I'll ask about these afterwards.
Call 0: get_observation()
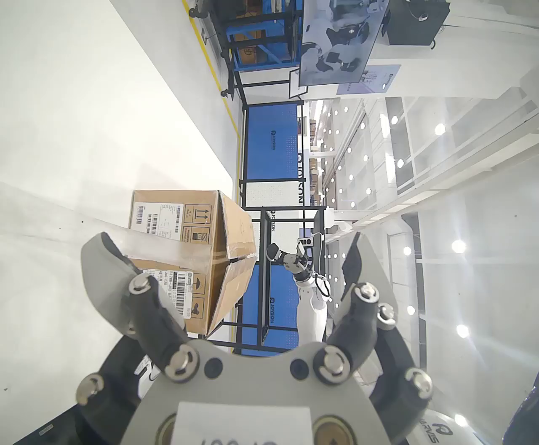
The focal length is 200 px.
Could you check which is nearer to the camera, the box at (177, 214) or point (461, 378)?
the box at (177, 214)
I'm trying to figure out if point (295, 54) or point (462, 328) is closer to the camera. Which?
point (295, 54)
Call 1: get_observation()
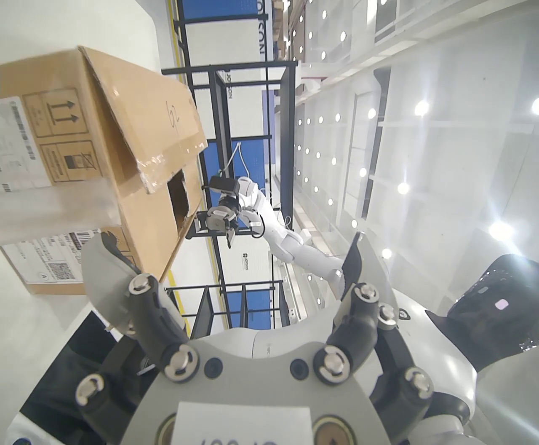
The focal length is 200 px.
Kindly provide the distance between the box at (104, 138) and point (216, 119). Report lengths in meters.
0.83 m
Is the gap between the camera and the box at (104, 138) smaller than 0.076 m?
no
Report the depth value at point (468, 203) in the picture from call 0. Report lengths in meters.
3.70 m
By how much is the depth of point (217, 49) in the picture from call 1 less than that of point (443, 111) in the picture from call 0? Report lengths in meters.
1.26 m
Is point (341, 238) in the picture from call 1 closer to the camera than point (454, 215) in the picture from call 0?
no
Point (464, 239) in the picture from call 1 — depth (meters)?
3.53 m
